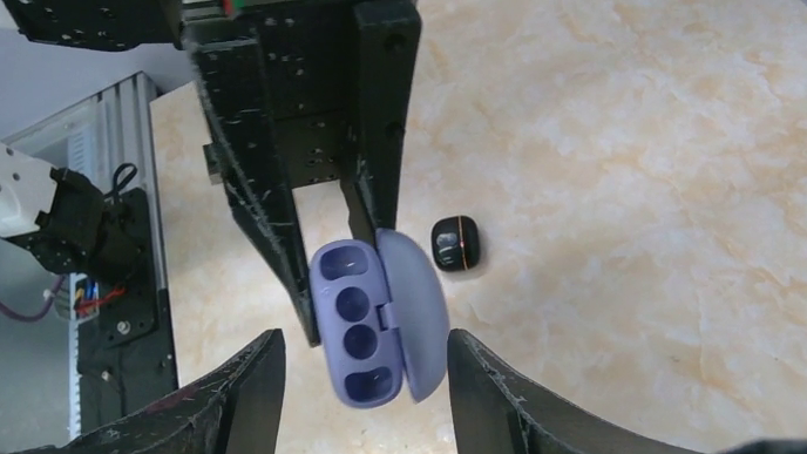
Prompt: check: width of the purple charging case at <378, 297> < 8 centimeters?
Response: Yep

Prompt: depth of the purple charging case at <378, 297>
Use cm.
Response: 18.7 centimeters

